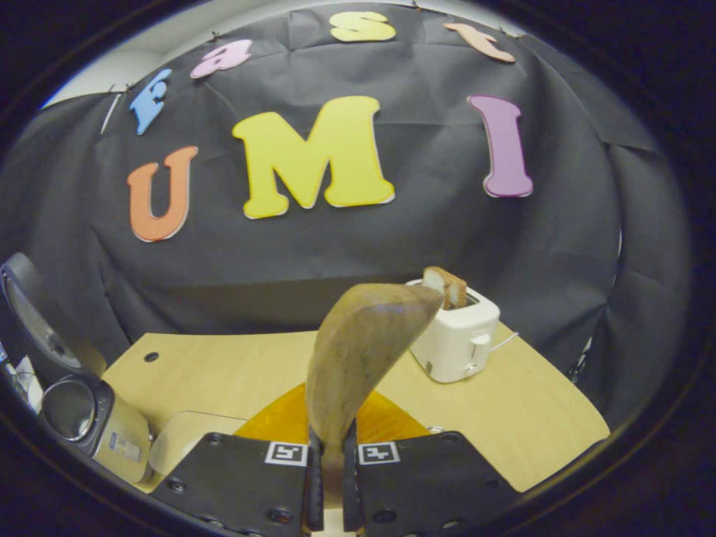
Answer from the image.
1. Could you estimate how far the surface at (x=276, y=343) is from the camera? A rough figure will do. Write numbers in words.
fifty-eight centimetres
2. i need the depth for the surface at (x=447, y=224)
A rough figure will do. Write numbers in words.
fifty-three centimetres
3. Report the depth value at the surface at (x=179, y=371). A rough figure will do. Write numbers in words.
forty-four centimetres
